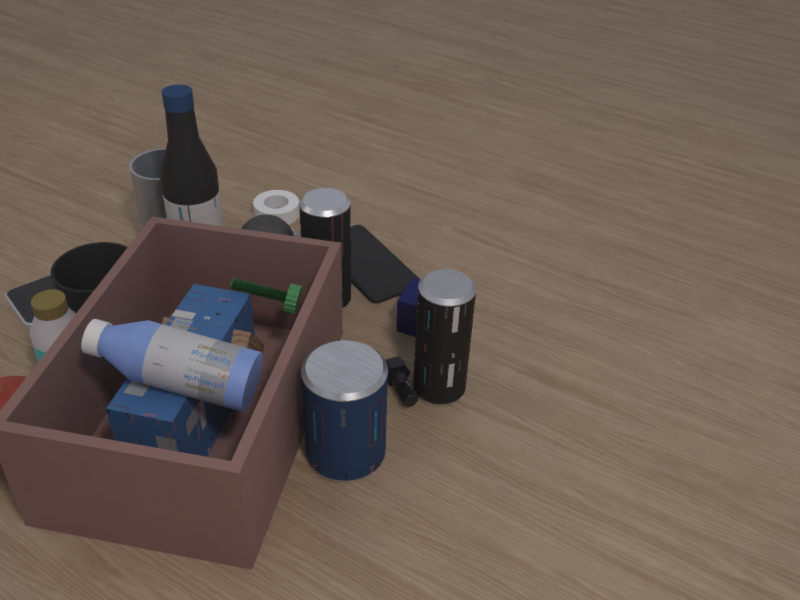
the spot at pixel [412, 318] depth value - 91.4 centimetres
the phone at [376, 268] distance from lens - 101.0 centimetres
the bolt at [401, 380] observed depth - 84.7 centimetres
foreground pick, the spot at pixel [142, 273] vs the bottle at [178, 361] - the bottle at [178, 361]
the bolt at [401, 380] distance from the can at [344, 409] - 14.5 centimetres
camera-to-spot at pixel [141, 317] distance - 86.9 centimetres
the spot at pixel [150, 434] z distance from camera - 71.0 centimetres
